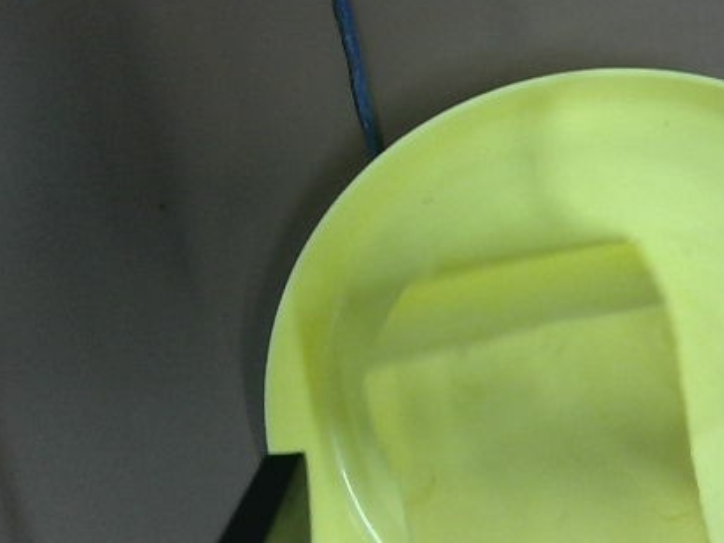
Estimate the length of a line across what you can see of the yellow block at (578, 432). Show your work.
Actual span ≈ 6.5 cm
Edge pixels: (389, 466), (684, 413)
Span in pixels = √((684 − 389)² + (466 − 413)²) = 300 px
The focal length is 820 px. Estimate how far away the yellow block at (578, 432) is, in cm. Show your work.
Depth = focal length × actual span / span in pixels = 820 × 6.5 / 300 = 17.8 cm
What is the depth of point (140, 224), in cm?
24.4
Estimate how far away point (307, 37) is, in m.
0.228
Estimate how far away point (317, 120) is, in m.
0.231
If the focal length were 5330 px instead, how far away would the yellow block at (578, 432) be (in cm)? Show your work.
Depth = focal length × actual span / span in pixels = 5330 × 6.5 / 300 = 115.5 cm
